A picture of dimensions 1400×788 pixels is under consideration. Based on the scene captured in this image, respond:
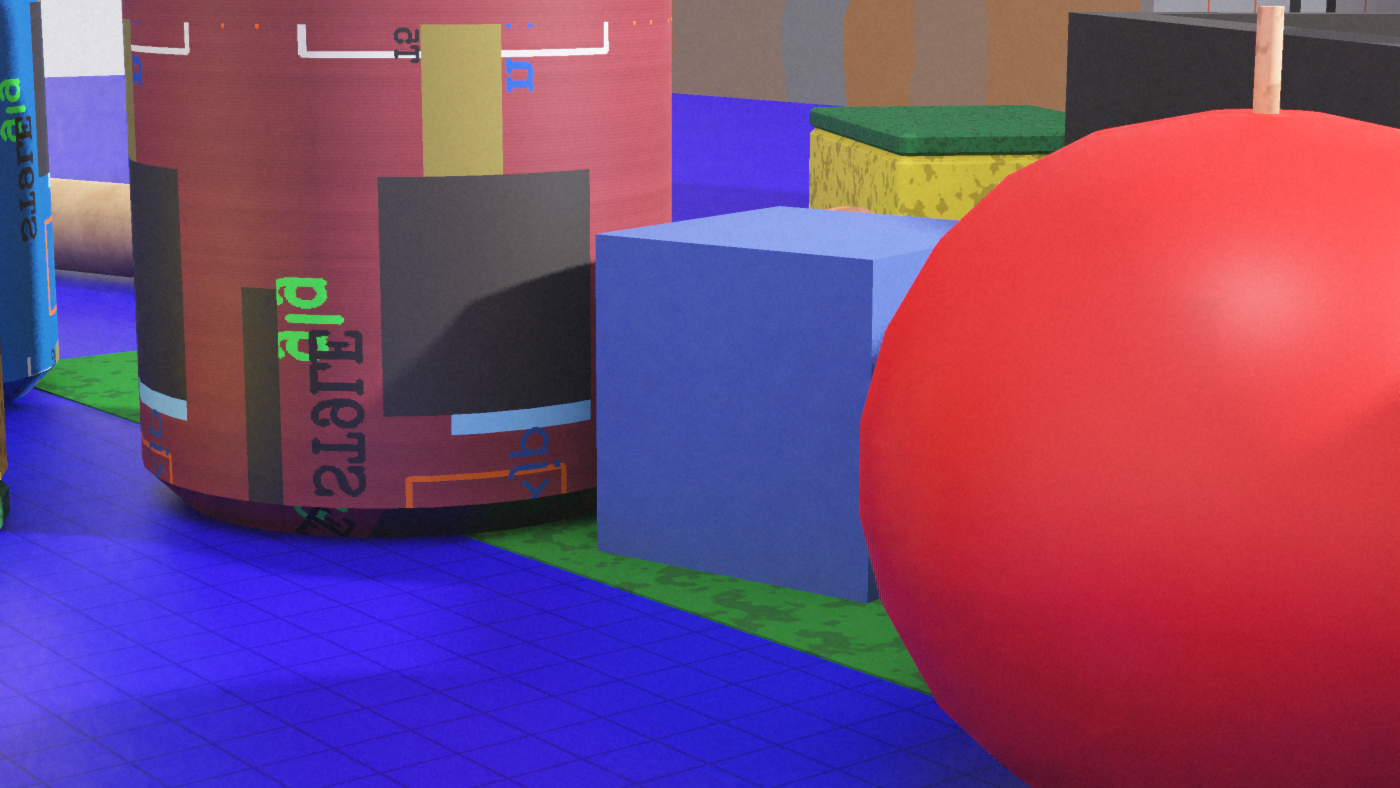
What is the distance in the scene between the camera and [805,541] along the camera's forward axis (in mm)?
313

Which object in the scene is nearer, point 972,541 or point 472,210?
point 972,541

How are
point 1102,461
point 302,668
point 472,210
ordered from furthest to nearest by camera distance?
point 472,210, point 302,668, point 1102,461

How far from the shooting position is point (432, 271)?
0.330 metres

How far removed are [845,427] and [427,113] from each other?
0.076 meters

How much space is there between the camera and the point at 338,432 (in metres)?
0.334

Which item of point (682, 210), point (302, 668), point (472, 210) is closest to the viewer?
point (302, 668)

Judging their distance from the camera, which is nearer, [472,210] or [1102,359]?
[1102,359]

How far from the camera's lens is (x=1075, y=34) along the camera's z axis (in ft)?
1.523

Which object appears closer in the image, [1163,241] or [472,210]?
[1163,241]

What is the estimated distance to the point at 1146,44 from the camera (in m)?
0.411

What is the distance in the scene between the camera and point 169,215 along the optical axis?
34.2 centimetres

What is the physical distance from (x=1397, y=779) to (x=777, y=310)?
0.130m

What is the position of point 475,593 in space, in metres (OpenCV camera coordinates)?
(-0.031, 0.028, 0.315)

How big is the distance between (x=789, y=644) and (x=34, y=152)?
0.719ft

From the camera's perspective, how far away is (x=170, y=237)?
0.342 metres

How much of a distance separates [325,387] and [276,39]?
0.051m

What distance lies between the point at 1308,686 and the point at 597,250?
0.157 m

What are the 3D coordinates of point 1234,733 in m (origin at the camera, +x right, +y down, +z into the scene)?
(0.046, 0.029, 0.196)

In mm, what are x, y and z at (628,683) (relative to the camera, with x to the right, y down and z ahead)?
(-9, 35, 276)

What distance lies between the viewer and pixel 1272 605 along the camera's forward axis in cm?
19.1

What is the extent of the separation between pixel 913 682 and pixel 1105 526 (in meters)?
0.085

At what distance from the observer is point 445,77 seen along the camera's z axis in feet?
1.069
